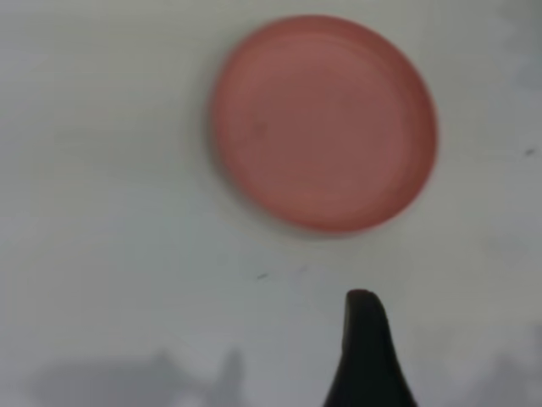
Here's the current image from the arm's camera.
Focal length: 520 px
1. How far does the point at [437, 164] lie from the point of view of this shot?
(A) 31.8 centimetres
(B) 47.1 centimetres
(B)
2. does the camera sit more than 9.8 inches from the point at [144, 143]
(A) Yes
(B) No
(A)
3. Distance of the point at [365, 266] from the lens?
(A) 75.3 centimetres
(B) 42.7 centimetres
(B)
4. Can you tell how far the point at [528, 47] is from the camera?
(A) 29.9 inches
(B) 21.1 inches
(B)
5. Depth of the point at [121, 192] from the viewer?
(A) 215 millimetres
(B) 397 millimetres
(B)
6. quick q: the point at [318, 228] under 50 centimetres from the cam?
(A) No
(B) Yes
(B)
